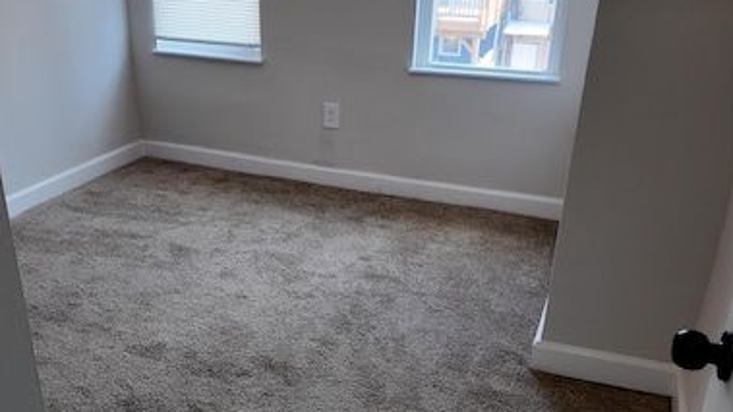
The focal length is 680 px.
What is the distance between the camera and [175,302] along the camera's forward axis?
2629 mm

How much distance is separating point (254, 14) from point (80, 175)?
136cm

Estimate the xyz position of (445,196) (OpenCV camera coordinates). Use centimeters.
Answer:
(43, -5, 375)

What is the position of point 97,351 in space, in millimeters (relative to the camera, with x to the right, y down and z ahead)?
(-948, 511, 2294)

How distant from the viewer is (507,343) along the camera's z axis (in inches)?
97.3

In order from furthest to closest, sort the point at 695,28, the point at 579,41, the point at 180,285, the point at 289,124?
1. the point at 289,124
2. the point at 579,41
3. the point at 180,285
4. the point at 695,28

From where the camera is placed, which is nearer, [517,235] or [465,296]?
[465,296]

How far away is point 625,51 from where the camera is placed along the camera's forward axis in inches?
75.8

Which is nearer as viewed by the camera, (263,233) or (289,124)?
(263,233)

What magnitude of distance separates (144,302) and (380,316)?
0.94 metres

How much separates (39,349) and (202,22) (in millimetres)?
2296

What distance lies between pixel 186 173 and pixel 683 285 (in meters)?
2.87

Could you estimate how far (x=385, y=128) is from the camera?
12.2 feet

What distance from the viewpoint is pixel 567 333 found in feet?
7.45

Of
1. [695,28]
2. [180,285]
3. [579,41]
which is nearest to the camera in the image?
[695,28]

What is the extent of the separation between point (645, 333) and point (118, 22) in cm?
331

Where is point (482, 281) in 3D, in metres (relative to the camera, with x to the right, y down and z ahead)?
(0.49, 0.32, 2.91)

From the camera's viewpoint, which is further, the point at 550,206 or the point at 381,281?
the point at 550,206

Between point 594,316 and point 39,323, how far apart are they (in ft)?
6.44

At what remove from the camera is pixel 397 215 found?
11.7 feet

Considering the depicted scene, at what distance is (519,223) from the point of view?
11.6 ft

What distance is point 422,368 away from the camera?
2.30 metres

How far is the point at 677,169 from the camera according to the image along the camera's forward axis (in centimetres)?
198
